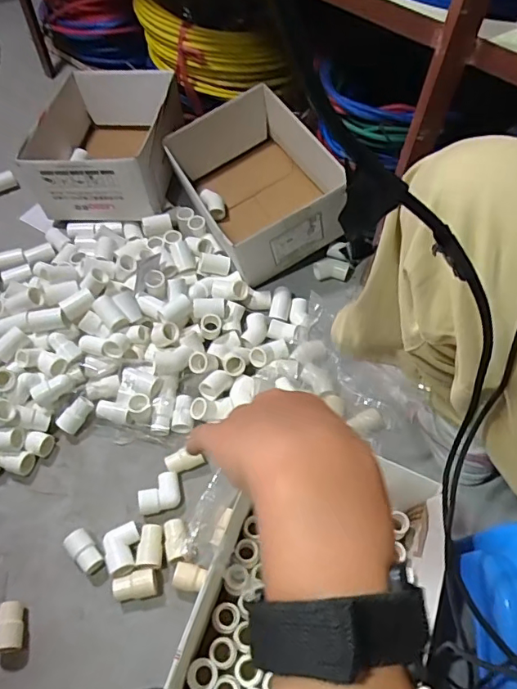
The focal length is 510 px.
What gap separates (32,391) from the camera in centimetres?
70.2

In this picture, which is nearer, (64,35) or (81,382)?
(81,382)

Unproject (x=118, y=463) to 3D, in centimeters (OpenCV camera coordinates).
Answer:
(-19.5, 16.5, 70.5)

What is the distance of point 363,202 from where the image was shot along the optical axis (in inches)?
7.22

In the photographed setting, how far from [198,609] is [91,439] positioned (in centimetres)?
31.1

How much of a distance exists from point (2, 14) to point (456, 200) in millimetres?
1400

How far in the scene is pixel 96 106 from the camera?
105.1 cm

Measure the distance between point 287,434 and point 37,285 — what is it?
0.699 metres

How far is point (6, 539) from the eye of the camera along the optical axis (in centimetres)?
65.0

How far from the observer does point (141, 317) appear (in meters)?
0.781

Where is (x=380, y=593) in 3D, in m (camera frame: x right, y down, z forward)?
(0.040, 0.082, 0.167)

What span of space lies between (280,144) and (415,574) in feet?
2.506

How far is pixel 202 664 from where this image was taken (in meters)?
0.553

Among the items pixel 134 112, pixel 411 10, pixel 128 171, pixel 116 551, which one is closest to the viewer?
pixel 411 10

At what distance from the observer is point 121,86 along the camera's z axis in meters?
1.027

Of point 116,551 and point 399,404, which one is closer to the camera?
point 116,551

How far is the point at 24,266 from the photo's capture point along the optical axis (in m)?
0.865

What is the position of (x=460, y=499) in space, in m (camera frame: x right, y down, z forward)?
(0.276, 0.212, 0.696)

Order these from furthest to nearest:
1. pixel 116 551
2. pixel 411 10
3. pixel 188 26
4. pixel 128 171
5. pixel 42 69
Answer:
pixel 42 69
pixel 188 26
pixel 128 171
pixel 116 551
pixel 411 10

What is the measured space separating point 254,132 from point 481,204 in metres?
0.715

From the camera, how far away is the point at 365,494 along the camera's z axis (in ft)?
0.630

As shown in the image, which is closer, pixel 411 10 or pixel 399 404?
pixel 411 10
